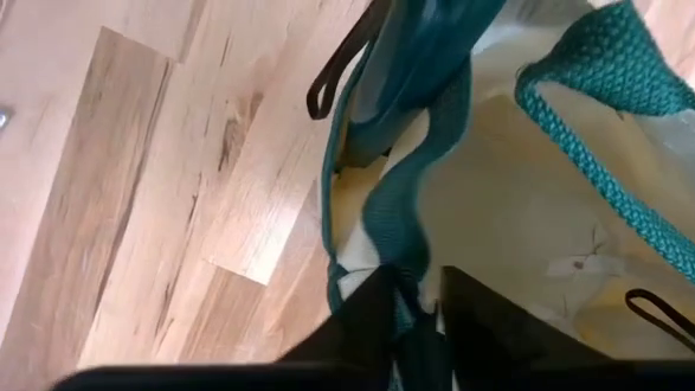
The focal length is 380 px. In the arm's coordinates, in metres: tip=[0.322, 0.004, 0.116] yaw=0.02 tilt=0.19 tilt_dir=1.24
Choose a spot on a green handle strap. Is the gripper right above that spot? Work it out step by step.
Green handle strap: at (407, 256)
Spot straight below the gripper: (422, 278)
Error right in the picture ≈ -0.005 m
Error up in the picture ≈ 0.009 m
Picture right, in the arm's axes = (cos(yaw), sin(yaw)) = (cos(0.02), sin(0.02)) = (1.000, 0.020)
Picture up, in the arm's axes = (-sin(yaw), cos(yaw)) = (-0.020, 1.000)
Move = error right × picture right + error up × picture up = -0.005 × (1.000, 0.020) + 0.009 × (-0.020, 1.000) = (-0.005, 0.009) m
Goal = tip + move = (0.322, 0.004) + (-0.005, 0.009) = (0.317, 0.013) m
Length of the move = √((-0.005)² + 0.009²) = 0.010 m
Lined up (within 0.02 m)? 0.010 < 0.02, so yes
